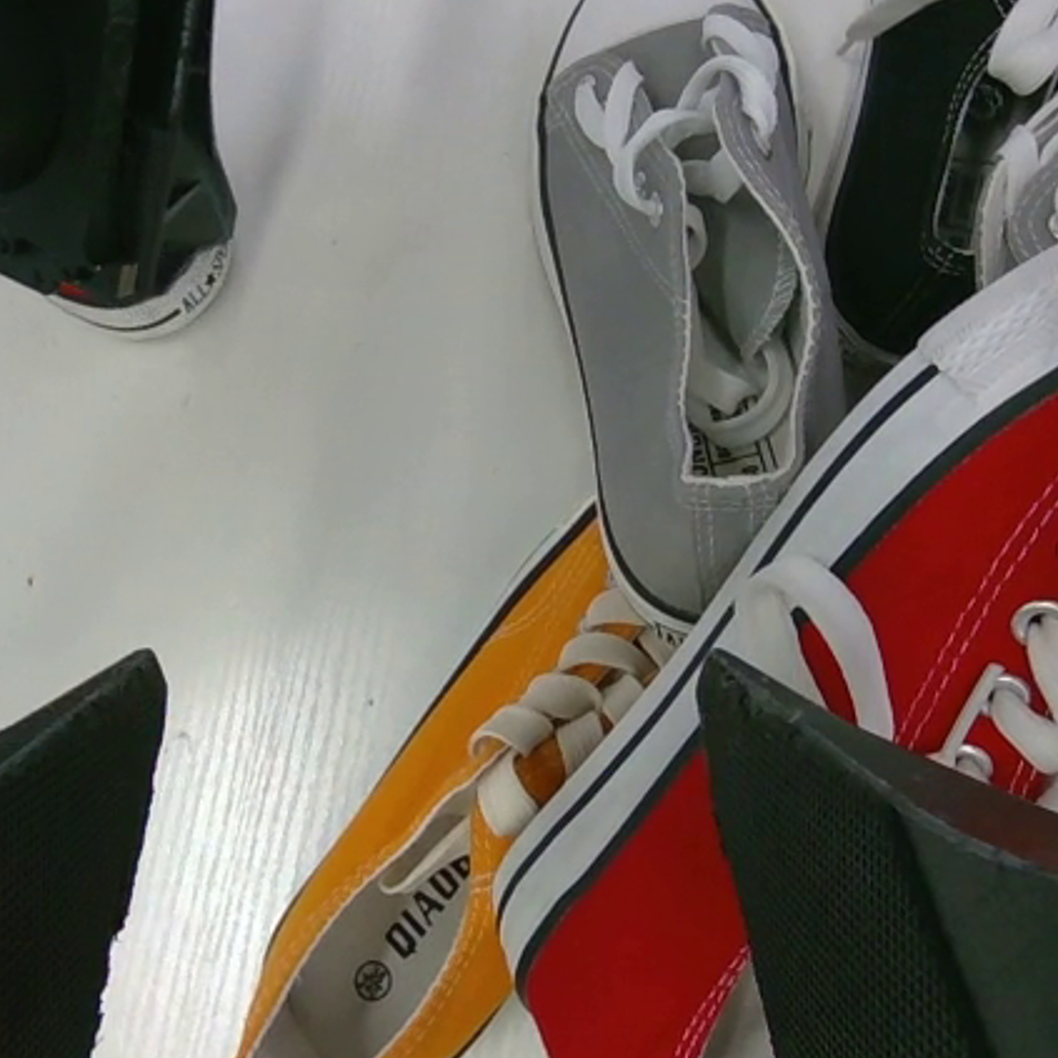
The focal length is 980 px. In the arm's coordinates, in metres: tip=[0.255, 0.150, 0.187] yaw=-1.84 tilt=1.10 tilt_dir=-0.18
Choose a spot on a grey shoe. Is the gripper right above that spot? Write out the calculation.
Grey shoe: at (679, 223)
Where the gripper would land: (503, 711)
Gap right in the picture: about 0.050 m
Gap up in the picture: about 0.116 m
Picture right, in the arm's axes = (cos(yaw), sin(yaw)) = (cos(-1.84), sin(-1.84)) = (-0.266, -0.964)
Picture up, in the arm's axes = (-sin(yaw), cos(yaw)) = (0.964, -0.266)
Move = gap right * picture right + gap up * picture up = 0.050 * (-0.266, -0.964) + 0.116 * (0.964, -0.266) = (0.099, -0.079) m
New position = tip + move = (0.255, 0.150) + (0.099, -0.079) = (0.354, 0.071) m
Distance to move = sqrt(0.099^2 + (-0.079)^2) = 0.127 m
Lined up (within 0.02 m)? 0.127 >= 0.02, so no
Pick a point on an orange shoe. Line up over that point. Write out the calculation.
Orange shoe: at (383, 979)
Where the gripper would land: (503, 711)
Gap right in the picture: about -0.044 m
Gap up in the picture: about -0.075 m
Picture right, in the arm's axes = (cos(yaw), sin(yaw)) = (cos(-1.84), sin(-1.84)) = (-0.266, -0.964)
Picture up, in the arm's axes = (-sin(yaw), cos(yaw)) = (0.964, -0.266)
Move = gap right * picture right + gap up * picture up = -0.044 * (-0.266, -0.964) + (-0.075) * (0.964, -0.266) = (-0.061, 0.062) m
New position = tip + move = (0.255, 0.150) + (-0.061, 0.062) = (0.194, 0.212) m
Distance to move = sqrt((-0.061)^2 + 0.062^2) = 0.087 m
Lined up before moving (within 0.02 m)? 0.087 >= 0.02, so no
